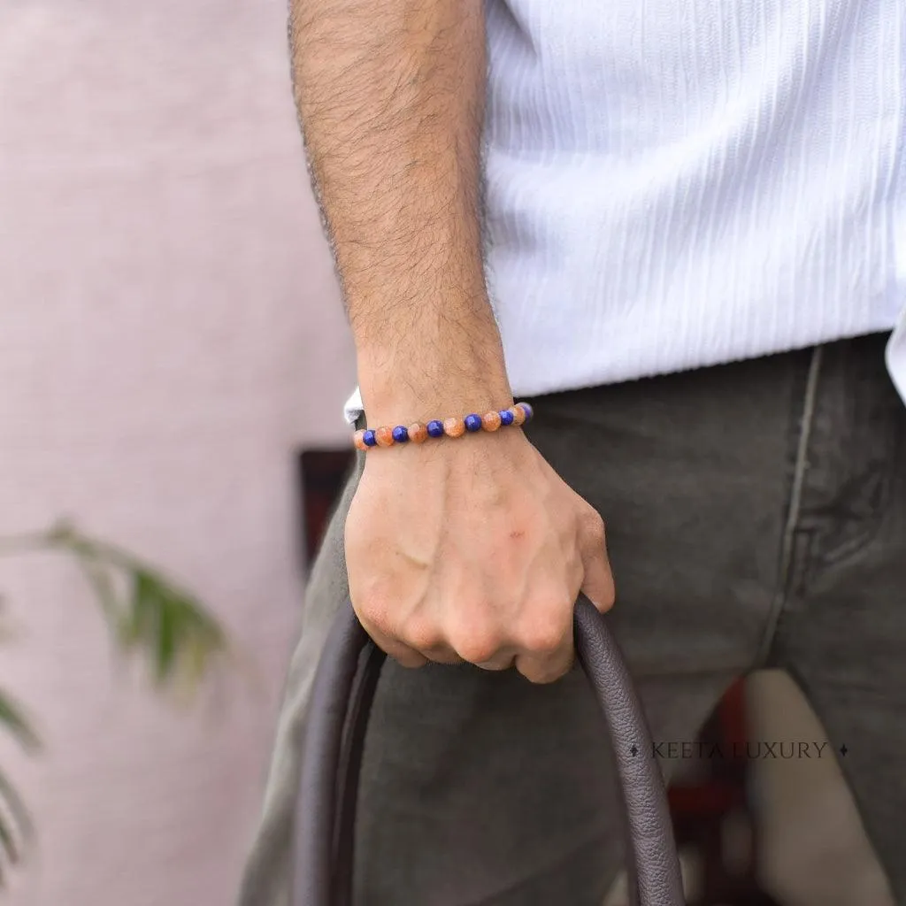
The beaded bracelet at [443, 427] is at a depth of 60.9 cm.
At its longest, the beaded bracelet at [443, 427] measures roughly 7.2 cm.
